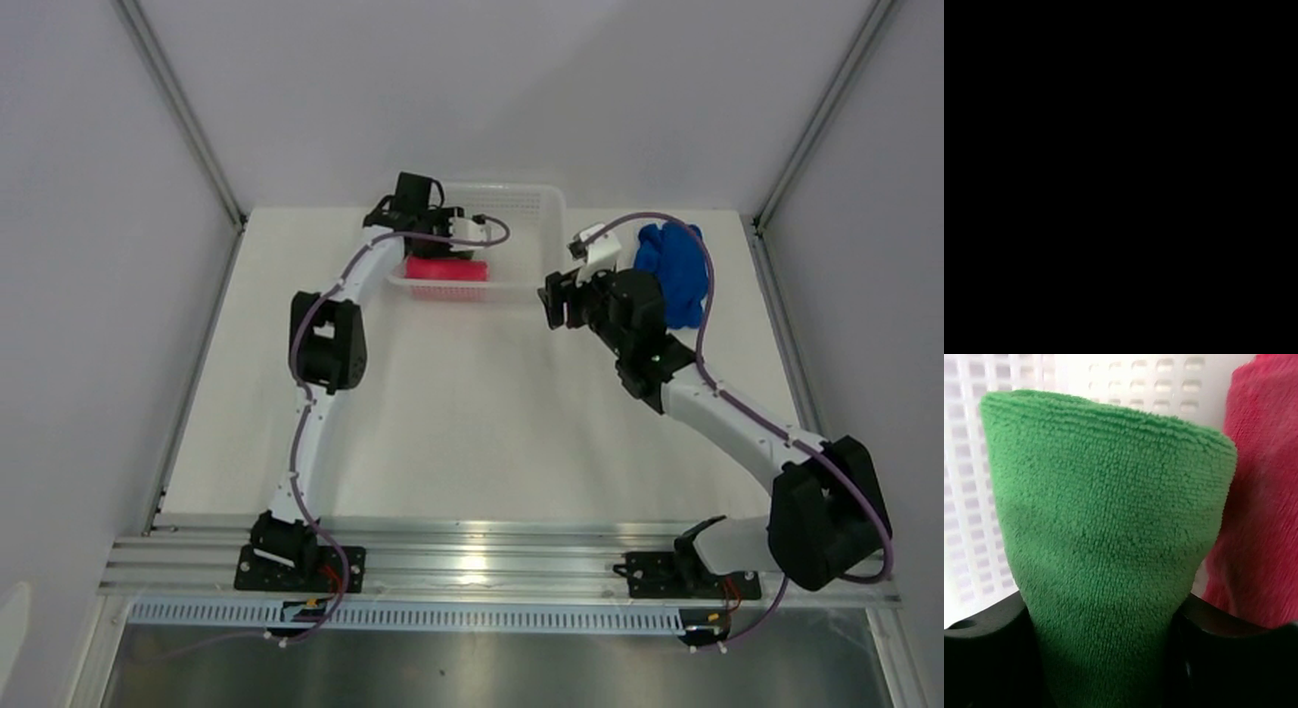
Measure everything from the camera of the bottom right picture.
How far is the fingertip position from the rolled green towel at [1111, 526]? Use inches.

About 3.3 inches

